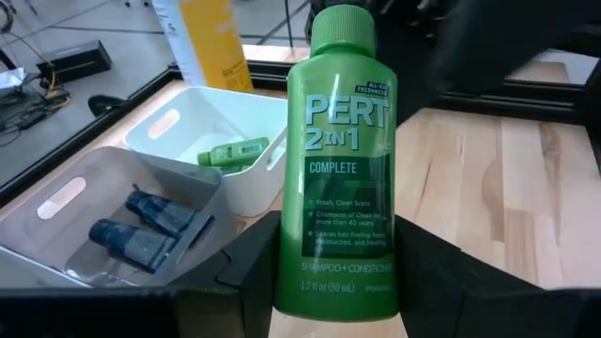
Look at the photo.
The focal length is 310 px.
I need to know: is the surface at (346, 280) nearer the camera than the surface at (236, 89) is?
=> yes
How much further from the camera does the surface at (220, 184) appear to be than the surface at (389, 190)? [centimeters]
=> 19.6
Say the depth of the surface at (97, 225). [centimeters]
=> 33.7
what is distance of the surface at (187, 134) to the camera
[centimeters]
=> 46.1
